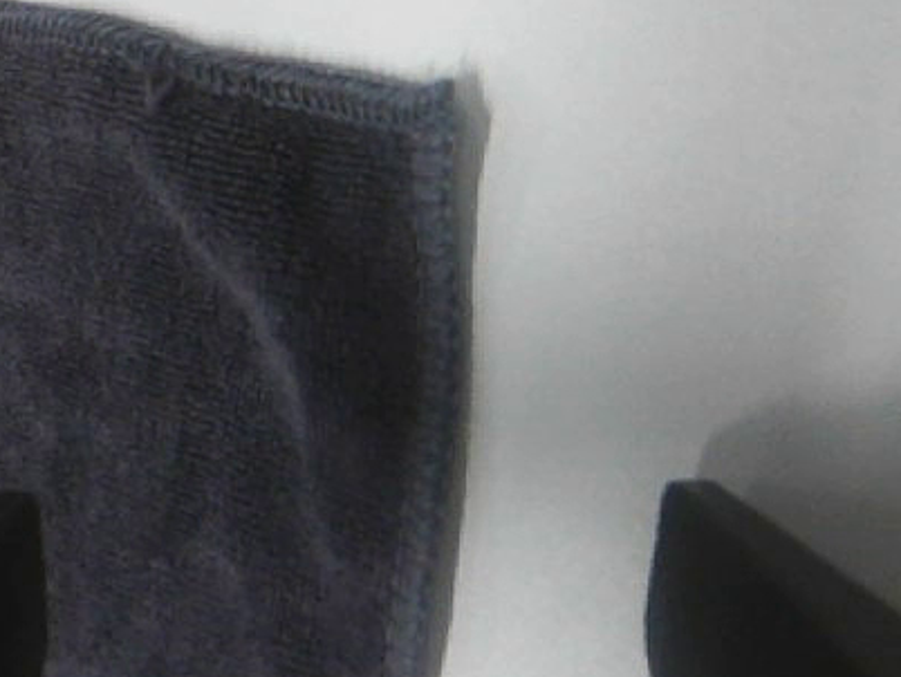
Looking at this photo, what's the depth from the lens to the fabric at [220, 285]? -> That's 6.3 inches.
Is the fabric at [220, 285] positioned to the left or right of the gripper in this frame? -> Confirmed: left.
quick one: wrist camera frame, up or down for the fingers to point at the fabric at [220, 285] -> Up.
